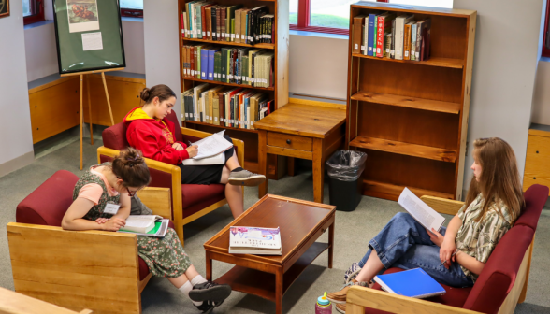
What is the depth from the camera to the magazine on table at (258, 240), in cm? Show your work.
Edge pixels: (229, 240), (281, 242)
True size across the view ~ 29.1 cm
Apparent size = sqrt((281 - 229)**2 + (242 - 240)**2) = 52 px
Focal length ~ 580 px
Distance = focal length * true size / apparent size = 580 * 29.1 / 52 = 324.6 cm
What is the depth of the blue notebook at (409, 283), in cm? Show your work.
Edge pixels: (373, 278), (445, 292)
True size across the view ~ 35.4 cm
Apparent size = sqrt((445 - 373)**2 + (292 - 278)**2) = 73 px
Distance = focal length * true size / apparent size = 580 * 35.4 / 73 = 281.3 cm
